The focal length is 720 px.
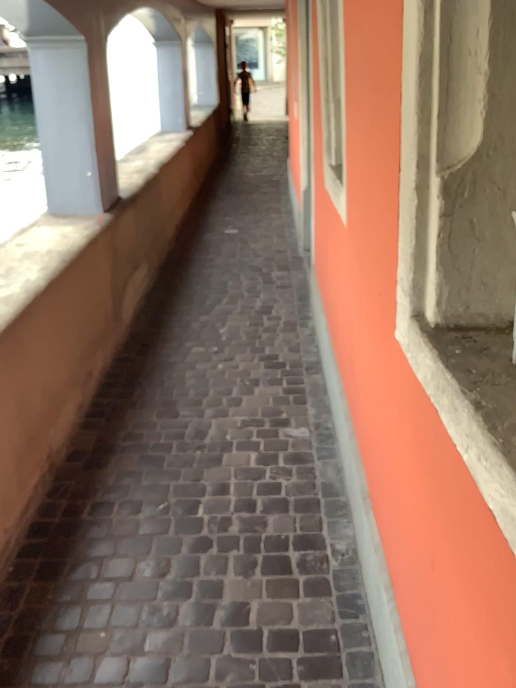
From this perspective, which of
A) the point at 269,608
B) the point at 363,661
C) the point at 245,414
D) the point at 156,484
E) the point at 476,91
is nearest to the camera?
the point at 476,91

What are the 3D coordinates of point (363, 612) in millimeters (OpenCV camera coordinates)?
(283, 721, 1944)

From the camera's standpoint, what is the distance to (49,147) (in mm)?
3760

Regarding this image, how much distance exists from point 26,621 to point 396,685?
1056 millimetres

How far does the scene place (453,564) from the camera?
1.11 m

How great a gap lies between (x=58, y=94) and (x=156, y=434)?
6.10 ft

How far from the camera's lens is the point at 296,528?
2344 mm

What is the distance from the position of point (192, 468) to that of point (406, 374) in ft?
4.68

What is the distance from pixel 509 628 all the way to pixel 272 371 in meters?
2.60

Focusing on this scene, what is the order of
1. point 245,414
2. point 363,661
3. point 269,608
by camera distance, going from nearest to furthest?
point 363,661 → point 269,608 → point 245,414

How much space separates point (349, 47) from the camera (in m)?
1.76

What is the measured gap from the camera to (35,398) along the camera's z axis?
102 inches

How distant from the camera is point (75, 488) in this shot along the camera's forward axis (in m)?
2.60

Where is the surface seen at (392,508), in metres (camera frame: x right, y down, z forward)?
(0.32, 0.38, 1.68)

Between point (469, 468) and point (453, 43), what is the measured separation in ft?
2.26

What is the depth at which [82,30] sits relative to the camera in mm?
3439

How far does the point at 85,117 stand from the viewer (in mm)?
3657

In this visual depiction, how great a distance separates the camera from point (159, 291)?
15.1 feet

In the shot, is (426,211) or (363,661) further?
(363,661)

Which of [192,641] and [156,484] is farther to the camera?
[156,484]

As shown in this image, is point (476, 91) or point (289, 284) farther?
point (289, 284)

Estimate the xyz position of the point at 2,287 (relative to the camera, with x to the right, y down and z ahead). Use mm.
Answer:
(-936, -206, 2659)

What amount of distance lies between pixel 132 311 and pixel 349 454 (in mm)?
1940
